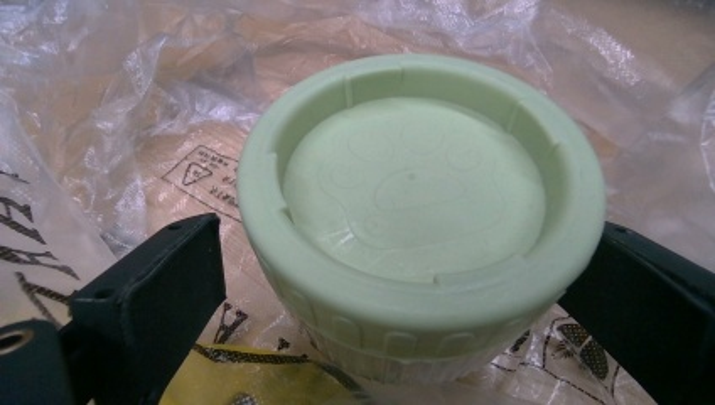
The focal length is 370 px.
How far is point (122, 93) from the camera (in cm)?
16.8
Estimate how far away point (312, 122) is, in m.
0.099
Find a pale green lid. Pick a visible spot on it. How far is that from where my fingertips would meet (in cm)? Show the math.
Where the fingertips would meet: pixel (385, 223), depth ≈ 11.2 cm
Pale green lid: pixel (420, 181), depth ≈ 8.8 cm
Ahead = object depth − fingertip depth = 8.8 − 11.2 = -2.4 cm
Right of the fingertips ≈ 0.6 cm
Down from the fingertips ≈ -1.2 cm
Straight-line distance = √(ahead² + right² + down²) = √((-2.4)² + 0.6² + (-1.2)²) = 2.7 cm
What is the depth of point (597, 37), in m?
0.142
